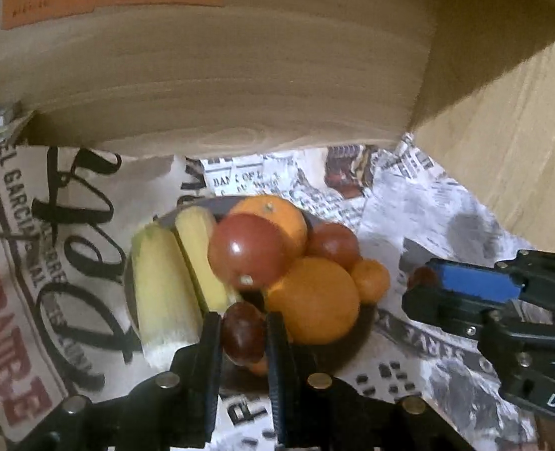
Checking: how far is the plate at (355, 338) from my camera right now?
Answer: Maybe 0.199m.
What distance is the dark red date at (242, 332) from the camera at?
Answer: The camera is 0.107m from the dark red date at (242, 332).
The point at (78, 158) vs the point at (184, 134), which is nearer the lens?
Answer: Pretty sure it's the point at (78, 158).
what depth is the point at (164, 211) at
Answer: I'd say 0.290m.
